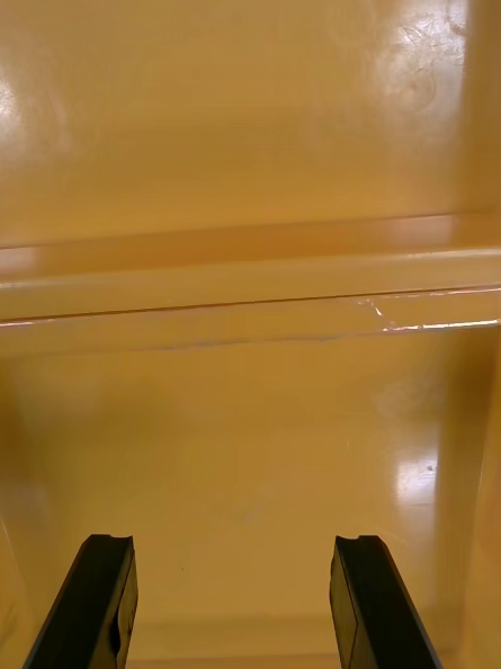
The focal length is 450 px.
What's the range from the camera to the spot at pixel 473,24?
[A] 35.3 centimetres [B] 19.2 centimetres [C] 10.4 centimetres
B

Checking: how far is the spot at pixel 485,345 from my camera right now?
[A] 104.7 centimetres [B] 24.3 centimetres [C] 217.5 centimetres [D] 50.4 centimetres
B

I need to know: is the spot at pixel 25,350 over 8 centimetres from the camera?
[A] Yes [B] No
A

what depth is the spot at pixel 193,77 at
[A] 19.5 centimetres [B] 43.0 centimetres [C] 29.0 centimetres
A

Please tell me the depth of the spot at pixel 456,481 as seen from the camera.
[A] 65.1 centimetres [B] 42.2 centimetres [C] 27.4 centimetres
C

Please tell me the depth of the spot at pixel 367,429 as seen from the camera.
[A] 26.0 centimetres [B] 13.3 centimetres
A

